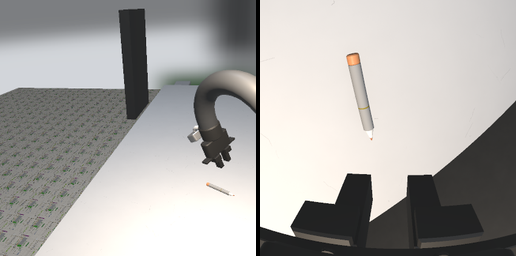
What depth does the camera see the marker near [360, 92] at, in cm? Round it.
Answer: 16
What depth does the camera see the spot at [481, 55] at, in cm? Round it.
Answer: 19
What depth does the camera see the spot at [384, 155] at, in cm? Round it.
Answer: 22
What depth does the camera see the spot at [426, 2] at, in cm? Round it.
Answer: 14
